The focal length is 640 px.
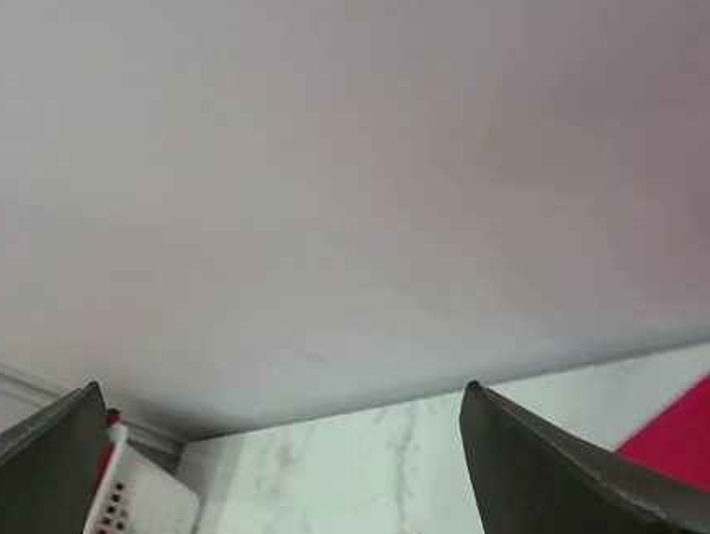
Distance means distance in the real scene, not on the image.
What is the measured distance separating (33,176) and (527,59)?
0.210m

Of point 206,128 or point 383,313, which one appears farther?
point 383,313

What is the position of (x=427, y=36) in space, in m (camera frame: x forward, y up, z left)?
(0.154, 0.053, -0.016)

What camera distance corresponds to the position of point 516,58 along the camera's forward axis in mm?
153

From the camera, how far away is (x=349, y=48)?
0.532ft

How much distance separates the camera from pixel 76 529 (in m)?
0.119

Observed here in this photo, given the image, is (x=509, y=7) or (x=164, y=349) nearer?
(x=509, y=7)

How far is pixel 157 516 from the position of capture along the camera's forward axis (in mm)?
565

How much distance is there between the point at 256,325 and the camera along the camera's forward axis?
35.5 centimetres

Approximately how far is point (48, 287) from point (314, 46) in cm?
31.1

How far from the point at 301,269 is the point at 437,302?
2.34 inches

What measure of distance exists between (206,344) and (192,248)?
14.0 cm

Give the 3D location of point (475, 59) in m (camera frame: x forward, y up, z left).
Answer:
(0.156, 0.048, -0.028)

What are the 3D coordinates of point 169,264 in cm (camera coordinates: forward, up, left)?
(31.3, 0.1, 9.3)

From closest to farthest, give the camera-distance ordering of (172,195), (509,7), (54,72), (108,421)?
(509,7) → (54,72) → (172,195) → (108,421)

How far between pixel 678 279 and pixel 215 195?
0.161 meters

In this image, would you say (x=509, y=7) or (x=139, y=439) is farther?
(x=139, y=439)

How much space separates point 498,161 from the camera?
7.28 inches

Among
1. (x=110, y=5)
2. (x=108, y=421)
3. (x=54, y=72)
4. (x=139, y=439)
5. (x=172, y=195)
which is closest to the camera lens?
(x=110, y=5)

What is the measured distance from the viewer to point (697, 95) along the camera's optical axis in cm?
15.0

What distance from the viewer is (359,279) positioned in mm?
272

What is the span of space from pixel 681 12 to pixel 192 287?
0.255 meters

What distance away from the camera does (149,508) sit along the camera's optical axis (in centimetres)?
56.0
